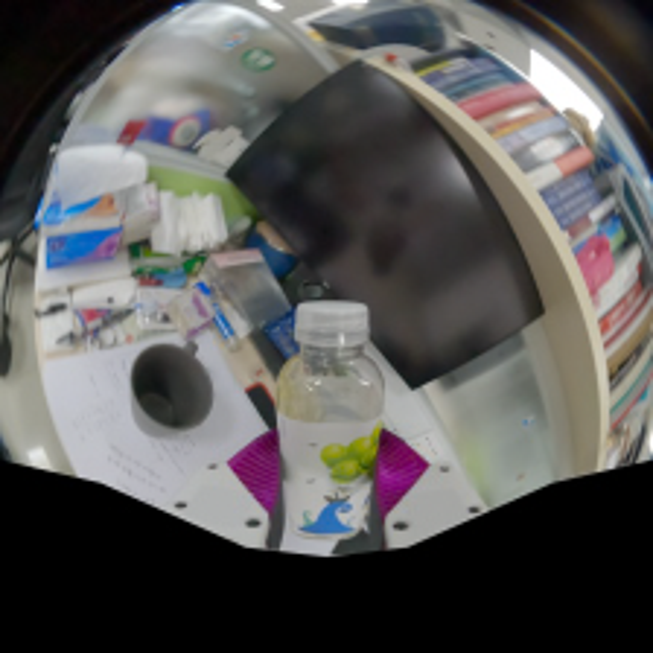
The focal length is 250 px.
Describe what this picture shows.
A wide-angle view of a cluttered desk with a gripper holding a labelled bottle, next to a grey mug, small boxes, a large black screen and a shelf of books.
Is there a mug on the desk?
Yes, a grey one
The point at 354,432 nearer to the lens than the point at 511,237? Reply YES or NO.
YES
please estimate depth for the large black panel at 365,190
Give it in inches. Just the number.
13.6
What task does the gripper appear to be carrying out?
Holding a plastic bottle
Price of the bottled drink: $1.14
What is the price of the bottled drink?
$1.14
Along the viewing direction, how far away is the white cup at 167,389 (inches)? Just the number.
9.9
